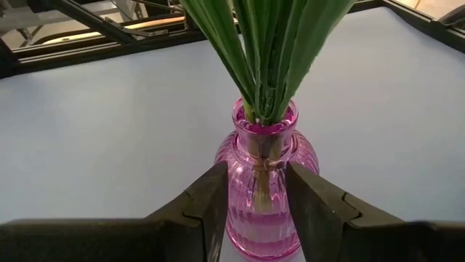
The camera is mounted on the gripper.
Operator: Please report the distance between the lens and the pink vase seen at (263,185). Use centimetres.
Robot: 11.5 cm
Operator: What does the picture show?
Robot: A dark gripper is positioned around a pink translucent vase with green leaves on a pale surface.
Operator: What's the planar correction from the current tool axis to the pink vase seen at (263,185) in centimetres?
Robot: 0.3 cm right, then 0.9 cm down
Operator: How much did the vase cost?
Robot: Can't tell from the photo.
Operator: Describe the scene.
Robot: A pink, ribbed, see-through vase holding long green leaves stands on a pale, plain surface. Two dark gripper fingers reach in from the bottom, on either side of the vase. Dark frame-like bars run along the far edge of the surface.
